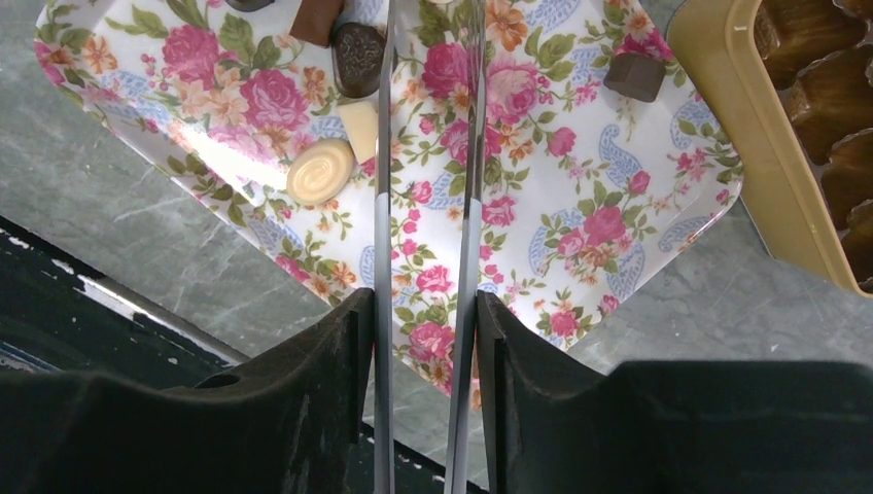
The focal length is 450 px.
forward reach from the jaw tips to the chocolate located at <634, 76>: 12 cm.
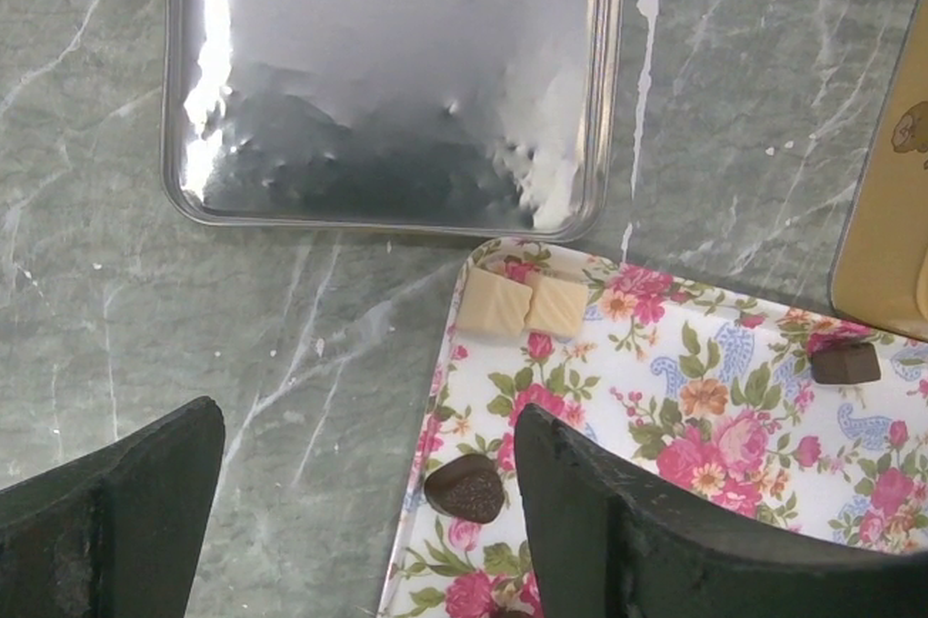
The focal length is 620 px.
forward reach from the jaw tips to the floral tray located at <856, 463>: 7 cm.
